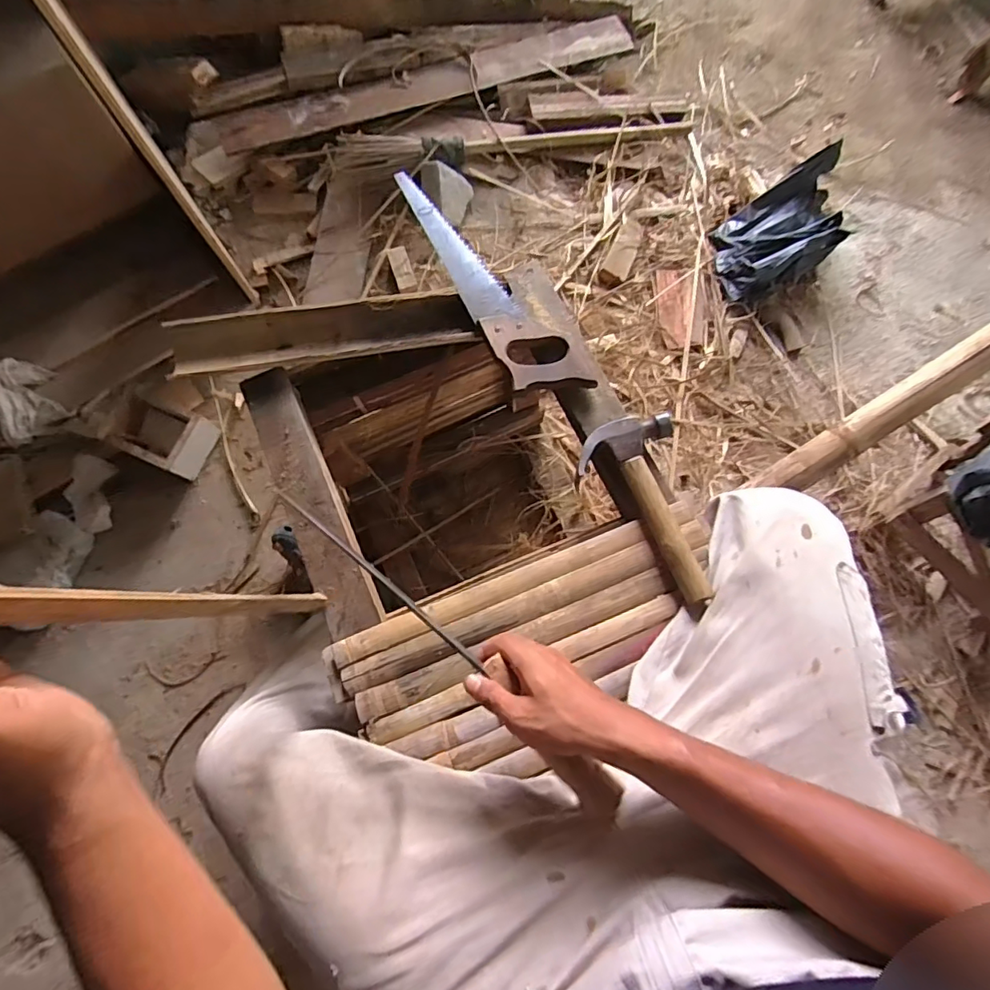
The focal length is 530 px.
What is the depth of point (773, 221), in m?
1.17
